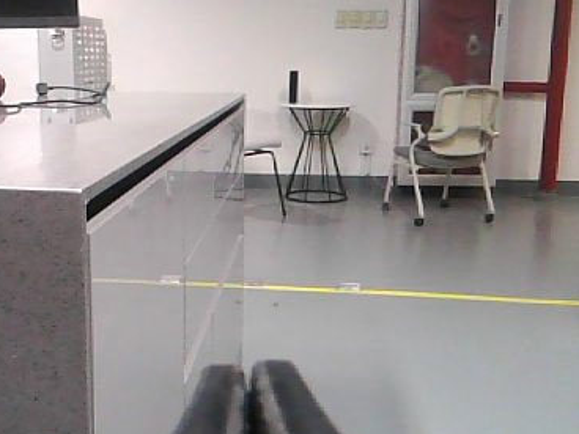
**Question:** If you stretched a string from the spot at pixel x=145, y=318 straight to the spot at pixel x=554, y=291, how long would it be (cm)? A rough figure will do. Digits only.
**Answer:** 324

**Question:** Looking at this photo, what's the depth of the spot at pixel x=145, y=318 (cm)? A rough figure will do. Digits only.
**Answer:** 108

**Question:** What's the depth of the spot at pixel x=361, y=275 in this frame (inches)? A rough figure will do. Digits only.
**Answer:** 163

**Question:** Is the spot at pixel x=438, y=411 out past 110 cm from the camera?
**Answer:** Yes

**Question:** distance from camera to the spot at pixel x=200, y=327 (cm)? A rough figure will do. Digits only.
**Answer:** 168

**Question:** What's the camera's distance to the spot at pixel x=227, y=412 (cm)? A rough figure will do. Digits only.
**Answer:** 10

